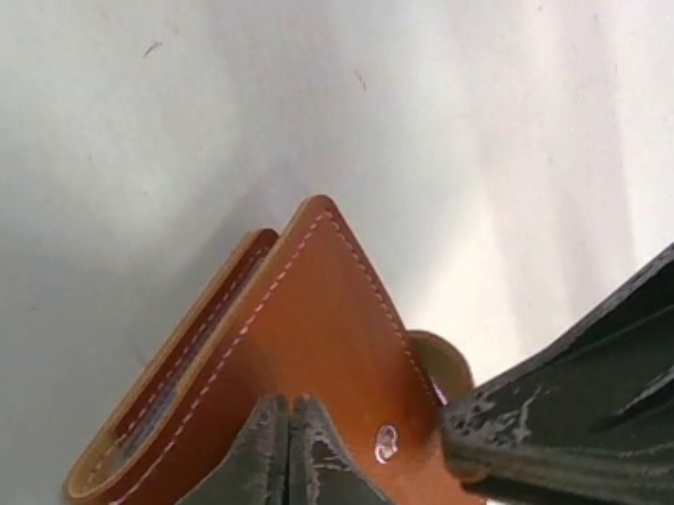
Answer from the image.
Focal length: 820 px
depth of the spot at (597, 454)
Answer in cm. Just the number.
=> 15.7
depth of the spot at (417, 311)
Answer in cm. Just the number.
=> 22.6
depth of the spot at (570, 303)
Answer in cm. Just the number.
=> 32.5
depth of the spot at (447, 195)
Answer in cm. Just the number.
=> 24.4
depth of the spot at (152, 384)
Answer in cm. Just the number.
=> 14.2
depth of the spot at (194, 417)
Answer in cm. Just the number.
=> 13.3
